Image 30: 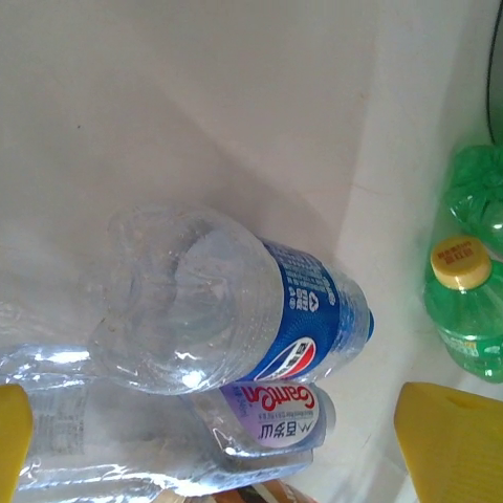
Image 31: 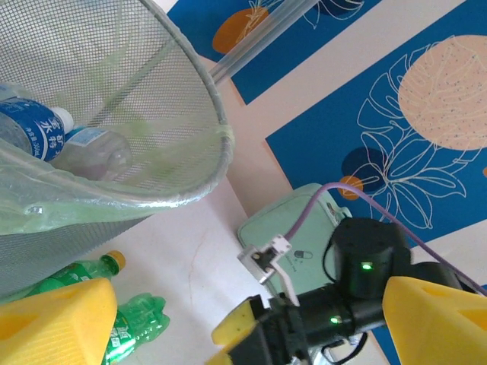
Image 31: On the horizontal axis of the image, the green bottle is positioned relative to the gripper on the left.
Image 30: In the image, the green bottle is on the right.
